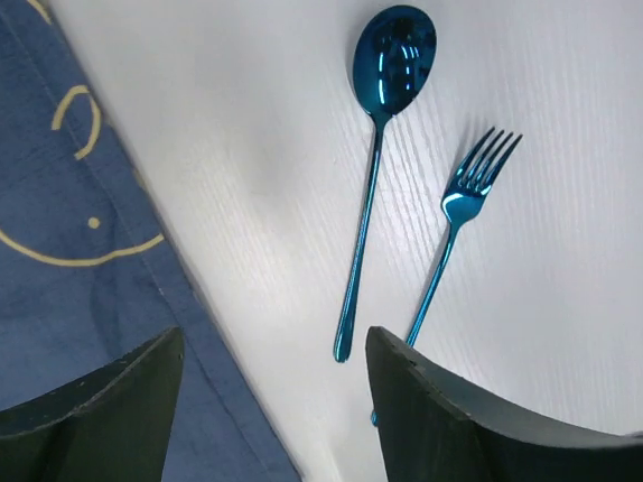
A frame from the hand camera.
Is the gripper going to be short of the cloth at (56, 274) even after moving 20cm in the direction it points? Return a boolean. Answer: False
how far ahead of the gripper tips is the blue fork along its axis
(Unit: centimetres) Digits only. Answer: 12.1
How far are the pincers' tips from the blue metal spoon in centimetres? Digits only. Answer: 15.6
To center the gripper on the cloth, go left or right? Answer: left
